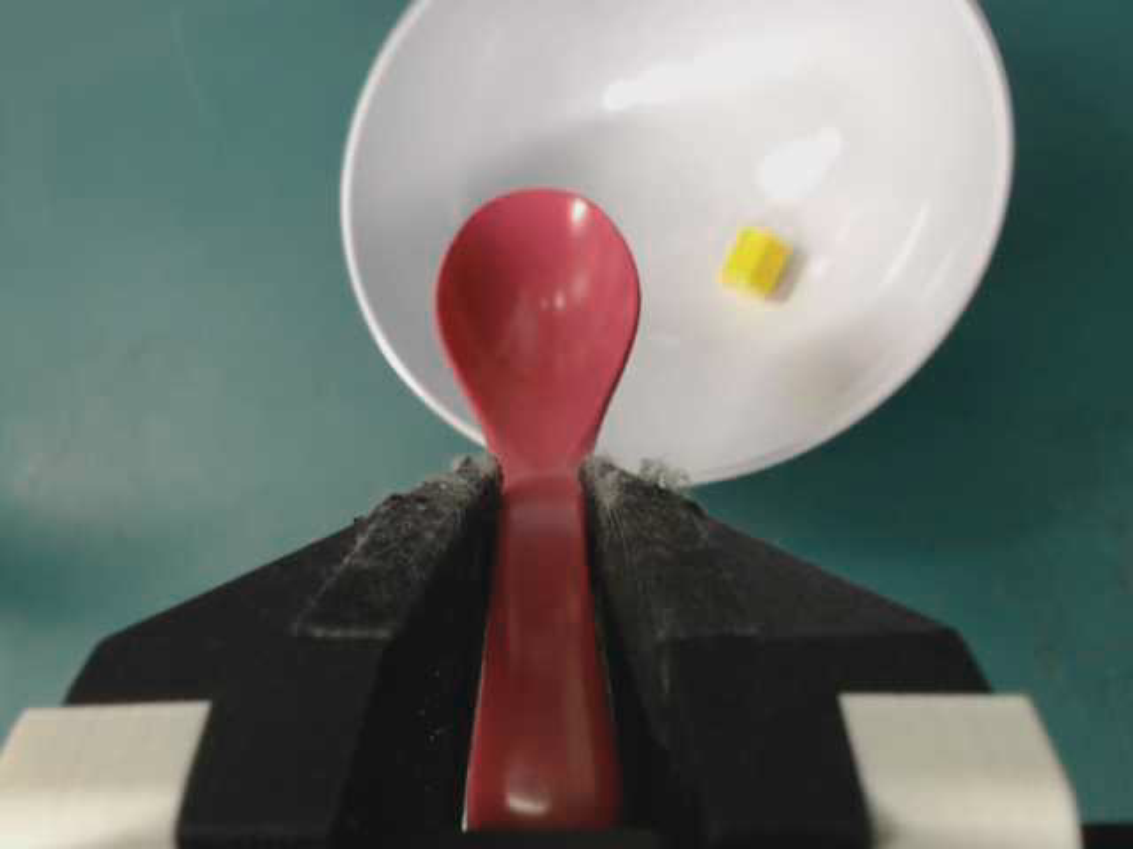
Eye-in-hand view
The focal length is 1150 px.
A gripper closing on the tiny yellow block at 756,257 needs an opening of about 1.3 centimetres.
